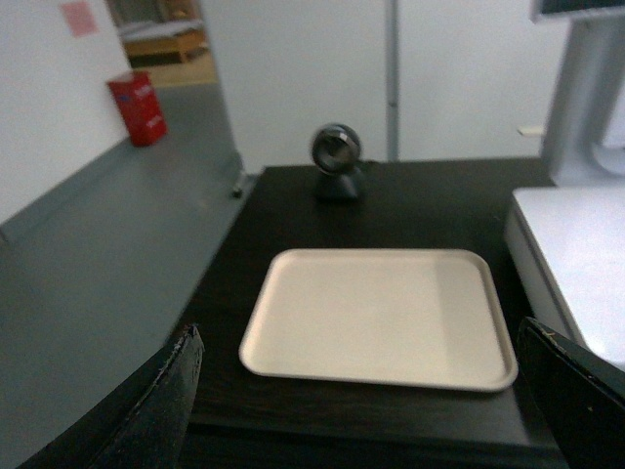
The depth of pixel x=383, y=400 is 0.409 meters.
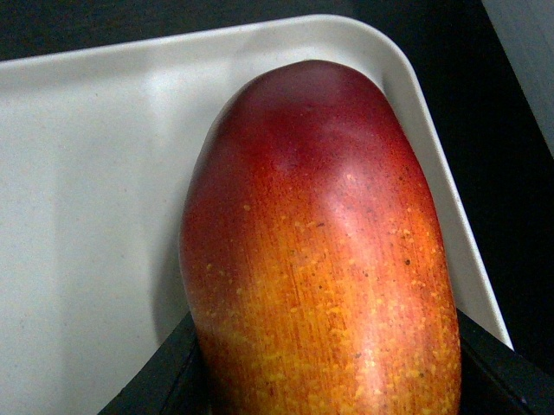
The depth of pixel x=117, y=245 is 0.114 meters.
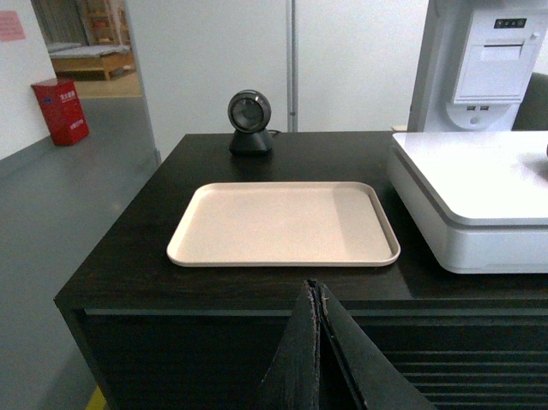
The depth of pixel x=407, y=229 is 0.489 meters.
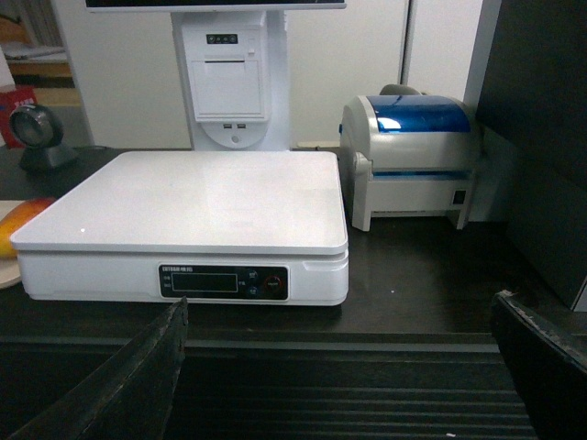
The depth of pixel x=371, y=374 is 0.416 meters.
